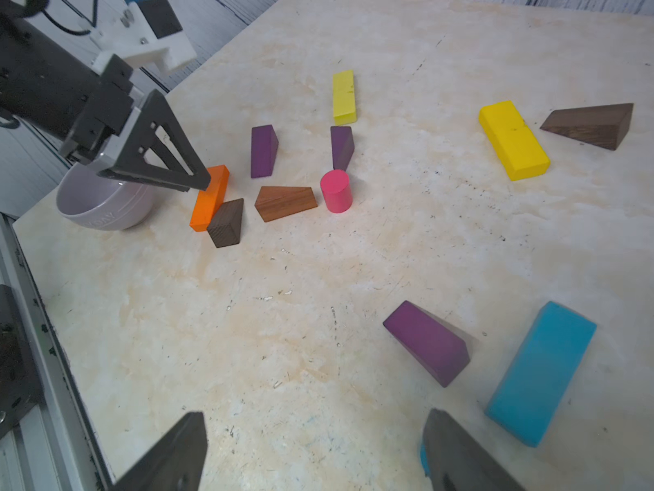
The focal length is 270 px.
Depth of the point at [285, 120] from the viewer, in centimetres? Answer: Around 40.0 centimeters.
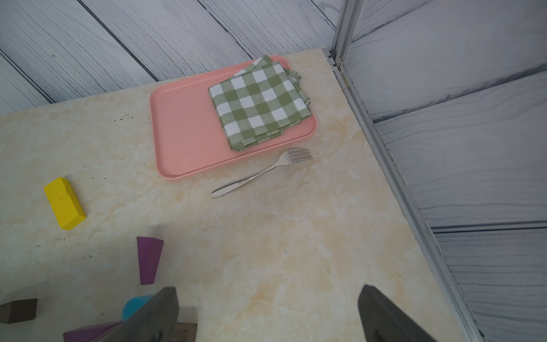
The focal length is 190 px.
Depth of the point at [477, 29] from the viewer, in centimetres? Answer: Around 23.1 centimeters.
